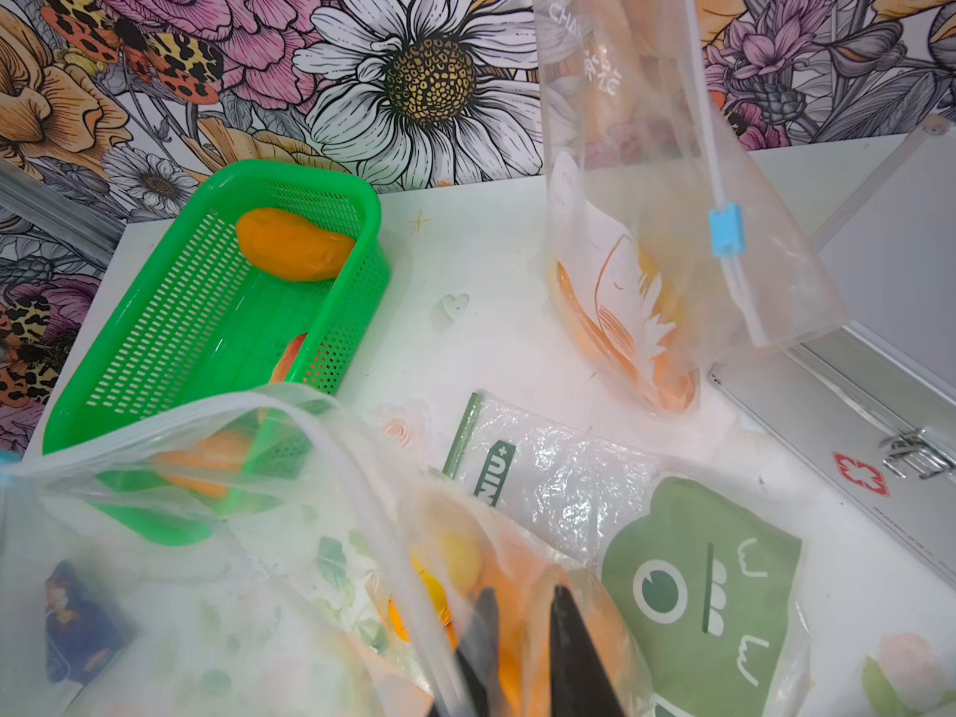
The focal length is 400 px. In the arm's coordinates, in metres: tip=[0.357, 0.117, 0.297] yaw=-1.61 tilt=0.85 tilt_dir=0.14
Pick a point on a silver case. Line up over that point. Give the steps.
Silver case: at (952, 279)
Going straight down, the gripper lands at: (589, 556)
Offset right in the picture ≈ 0.212 m
Offset up in the picture ≈ 0.138 m
Picture right, in the arm's axes = (cos(yaw), sin(yaw)) = (cos(-1.61), sin(-1.61)) = (-0.039, -0.999)
Picture up, in the arm's axes = (-sin(yaw), cos(yaw)) = (0.999, -0.039)
Move = offset right · picture right + offset up · picture up = 0.212 · (-0.039, -0.999) + 0.138 · (0.999, -0.039) = (0.130, -0.217) m
Target = tip + move = (0.357, 0.117) + (0.130, -0.217) = (0.487, -0.100) m
Length of the move = √(0.130² + (-0.217)²) = 0.253 m
Lined up to begin with (within 0.02 m)? 0.253 ≥ 0.02, so no
